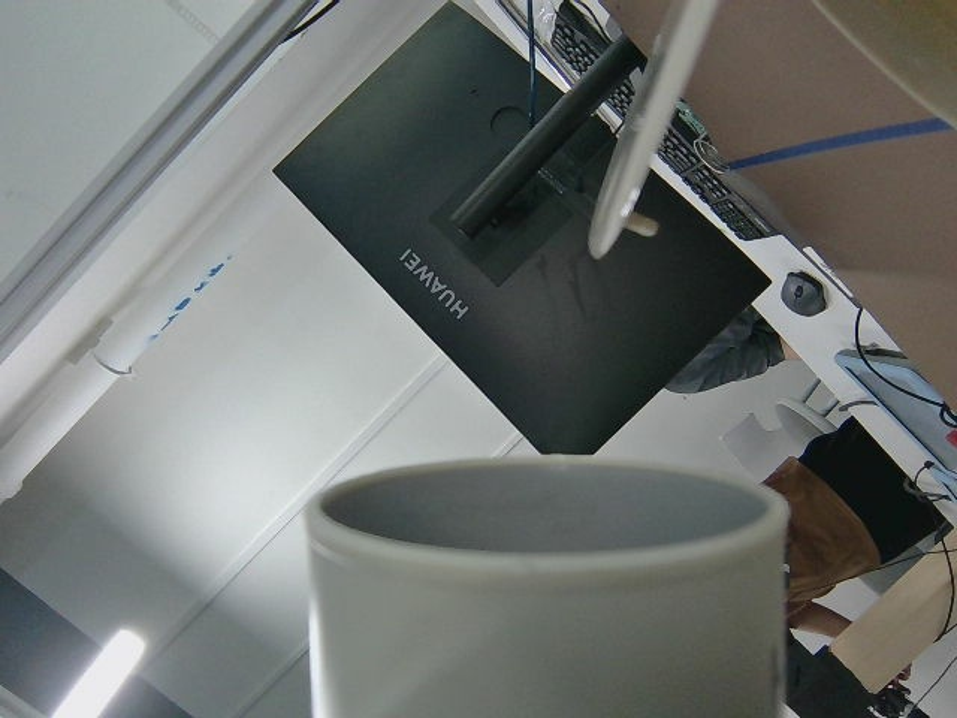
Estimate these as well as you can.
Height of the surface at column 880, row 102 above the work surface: 0.00 meters
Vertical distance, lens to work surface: 0.26 meters
